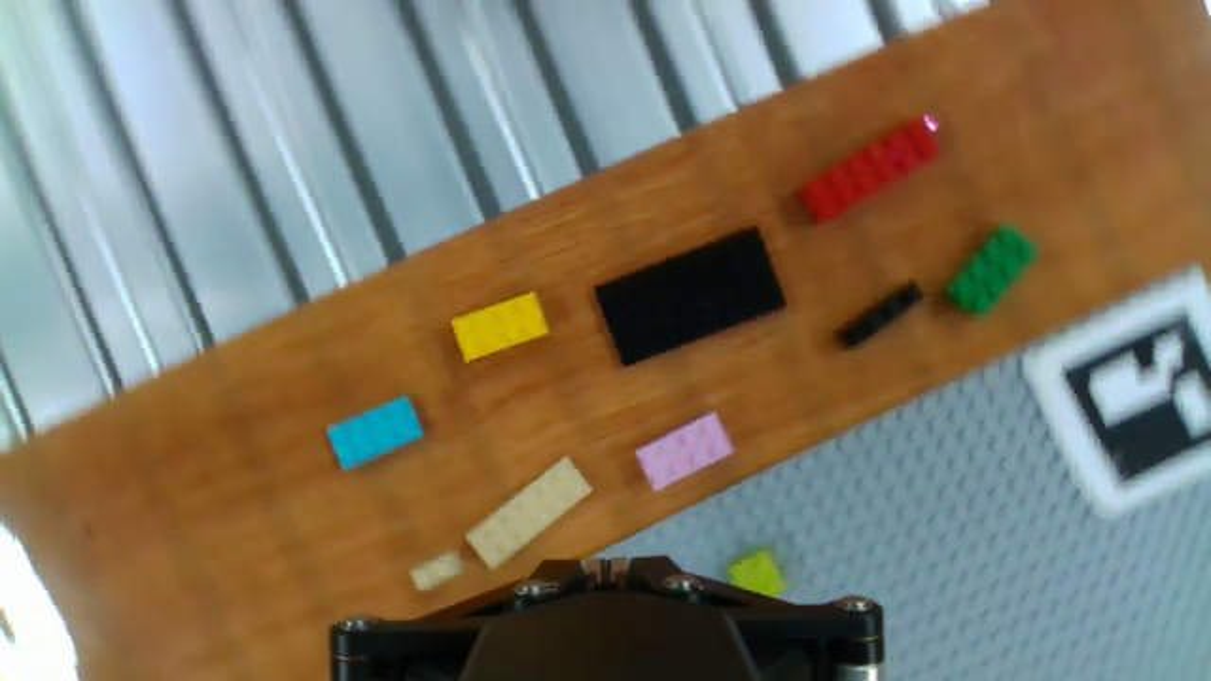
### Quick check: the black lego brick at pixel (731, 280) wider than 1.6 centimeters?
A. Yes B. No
A

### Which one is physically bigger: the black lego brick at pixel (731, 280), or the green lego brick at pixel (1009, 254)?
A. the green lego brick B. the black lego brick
B

